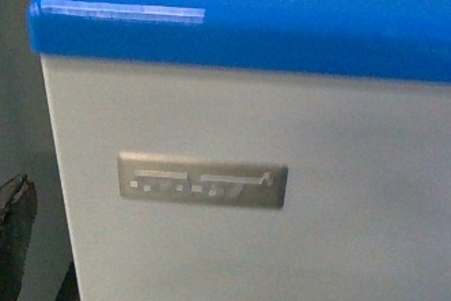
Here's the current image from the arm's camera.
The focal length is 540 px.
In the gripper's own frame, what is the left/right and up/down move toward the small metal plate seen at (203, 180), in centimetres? left: 0.8 centimetres / down: 8.4 centimetres
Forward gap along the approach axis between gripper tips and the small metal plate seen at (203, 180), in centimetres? 10.6 centimetres
